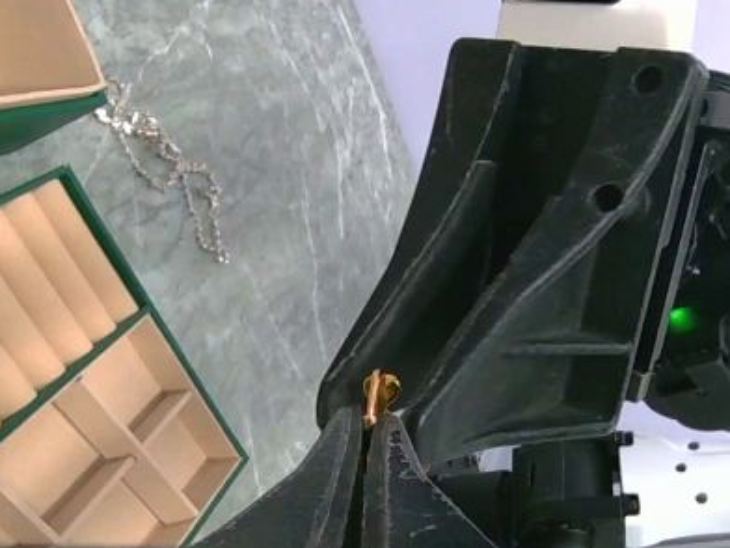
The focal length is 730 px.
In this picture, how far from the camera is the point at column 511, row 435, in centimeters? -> 17.1
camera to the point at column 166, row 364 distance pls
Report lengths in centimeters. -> 33.0
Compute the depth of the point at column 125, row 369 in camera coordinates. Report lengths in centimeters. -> 32.2
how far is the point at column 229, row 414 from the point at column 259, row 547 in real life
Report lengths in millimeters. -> 310
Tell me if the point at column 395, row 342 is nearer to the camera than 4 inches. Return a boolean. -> False
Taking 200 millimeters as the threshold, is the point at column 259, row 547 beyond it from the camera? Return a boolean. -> False
